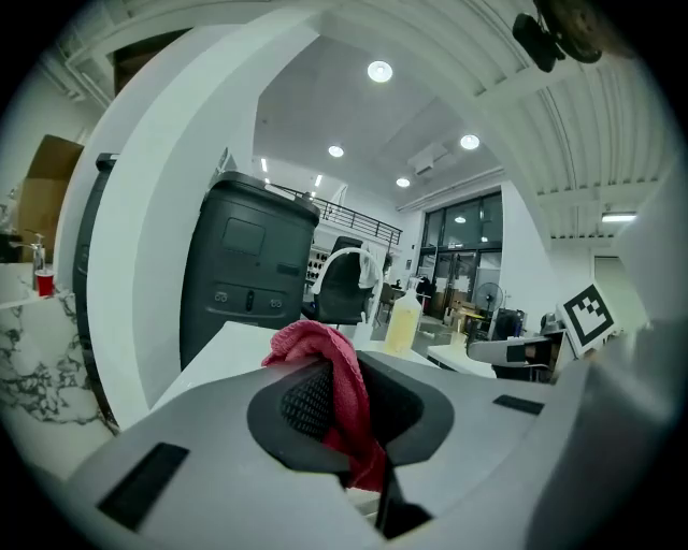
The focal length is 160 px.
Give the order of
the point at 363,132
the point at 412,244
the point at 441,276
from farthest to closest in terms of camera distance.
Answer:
the point at 412,244, the point at 441,276, the point at 363,132

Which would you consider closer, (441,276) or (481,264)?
(481,264)

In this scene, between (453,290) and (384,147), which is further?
(453,290)

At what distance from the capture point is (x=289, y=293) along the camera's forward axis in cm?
75.0

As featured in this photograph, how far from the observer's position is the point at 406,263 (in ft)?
23.255

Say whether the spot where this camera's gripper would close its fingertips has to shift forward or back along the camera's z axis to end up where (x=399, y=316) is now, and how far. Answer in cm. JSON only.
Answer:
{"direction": "forward", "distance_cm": 45.4}

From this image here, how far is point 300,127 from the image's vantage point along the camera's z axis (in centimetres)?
380.5

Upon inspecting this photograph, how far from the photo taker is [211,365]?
263mm

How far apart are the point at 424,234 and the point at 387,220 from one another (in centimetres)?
181.8

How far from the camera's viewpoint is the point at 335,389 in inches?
3.45

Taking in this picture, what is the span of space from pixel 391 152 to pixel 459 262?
4677 mm

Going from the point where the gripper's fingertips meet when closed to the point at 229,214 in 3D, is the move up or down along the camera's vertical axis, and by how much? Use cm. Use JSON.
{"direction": "up", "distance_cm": 28.7}

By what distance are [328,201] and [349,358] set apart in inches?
255.34

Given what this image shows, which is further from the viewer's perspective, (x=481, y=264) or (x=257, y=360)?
(x=481, y=264)

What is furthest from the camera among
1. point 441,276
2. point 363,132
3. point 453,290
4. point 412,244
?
point 412,244

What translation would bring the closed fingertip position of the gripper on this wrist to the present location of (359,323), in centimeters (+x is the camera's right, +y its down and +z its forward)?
(4.3, 11.7, 42.7)

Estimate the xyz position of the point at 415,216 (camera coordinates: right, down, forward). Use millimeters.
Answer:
(3305, -2683, 7020)

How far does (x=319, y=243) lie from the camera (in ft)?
18.975

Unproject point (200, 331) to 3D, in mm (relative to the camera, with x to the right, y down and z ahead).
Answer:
(-572, 229, 502)

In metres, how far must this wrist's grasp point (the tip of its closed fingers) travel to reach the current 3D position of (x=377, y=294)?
0.445

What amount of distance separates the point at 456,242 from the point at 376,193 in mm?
3810

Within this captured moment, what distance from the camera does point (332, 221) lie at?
5.941m

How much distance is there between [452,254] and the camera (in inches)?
220.97

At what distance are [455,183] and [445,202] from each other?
0.976 metres

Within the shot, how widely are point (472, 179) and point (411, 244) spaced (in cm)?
361.5

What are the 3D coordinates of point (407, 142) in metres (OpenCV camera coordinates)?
(2.055, -4.279, 4.240)

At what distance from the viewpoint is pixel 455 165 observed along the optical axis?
464.0cm
